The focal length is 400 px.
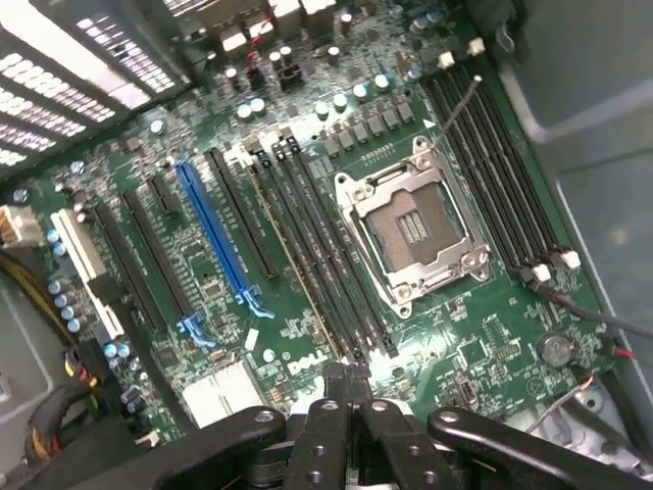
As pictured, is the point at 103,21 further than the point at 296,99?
No

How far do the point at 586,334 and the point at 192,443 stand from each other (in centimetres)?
27.2

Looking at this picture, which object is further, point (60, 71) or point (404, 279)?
point (404, 279)

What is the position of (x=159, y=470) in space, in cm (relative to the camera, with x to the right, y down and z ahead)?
(-3.2, 4.3, 7.8)

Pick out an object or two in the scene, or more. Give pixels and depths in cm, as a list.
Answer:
- motherboard (307, 204): 25.7 cm
- empty processor socket (413, 226): 26.0 cm

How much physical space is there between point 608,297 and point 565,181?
0.082 metres

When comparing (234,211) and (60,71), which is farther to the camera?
(234,211)

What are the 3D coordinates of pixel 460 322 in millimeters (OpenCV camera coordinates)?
(89, 48, 265)

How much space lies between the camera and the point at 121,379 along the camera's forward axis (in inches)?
10.47

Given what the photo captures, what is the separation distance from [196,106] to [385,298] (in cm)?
17.5

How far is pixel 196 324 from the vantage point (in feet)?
0.849

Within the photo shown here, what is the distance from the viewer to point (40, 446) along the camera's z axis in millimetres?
197

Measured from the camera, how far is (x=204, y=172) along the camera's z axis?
260 millimetres

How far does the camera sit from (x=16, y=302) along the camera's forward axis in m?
0.241

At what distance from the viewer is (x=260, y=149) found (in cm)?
24.0

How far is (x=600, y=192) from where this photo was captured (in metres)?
0.221

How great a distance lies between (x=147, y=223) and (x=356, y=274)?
0.458 feet

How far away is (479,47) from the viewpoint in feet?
0.782
